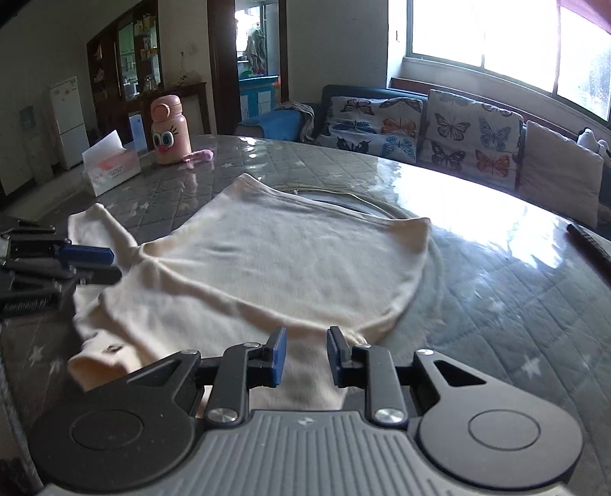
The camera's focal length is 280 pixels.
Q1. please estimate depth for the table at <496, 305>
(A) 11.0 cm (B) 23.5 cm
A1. B

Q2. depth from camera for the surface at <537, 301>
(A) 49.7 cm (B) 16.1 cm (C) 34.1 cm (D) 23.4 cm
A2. D

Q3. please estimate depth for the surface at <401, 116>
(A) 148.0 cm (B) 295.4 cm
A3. A

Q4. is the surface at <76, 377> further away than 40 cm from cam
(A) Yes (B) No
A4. B

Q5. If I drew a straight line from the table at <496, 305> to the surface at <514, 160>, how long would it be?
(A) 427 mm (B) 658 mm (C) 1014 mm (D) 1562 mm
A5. D

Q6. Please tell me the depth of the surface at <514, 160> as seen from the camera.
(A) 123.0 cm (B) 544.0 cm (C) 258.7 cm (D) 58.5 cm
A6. A

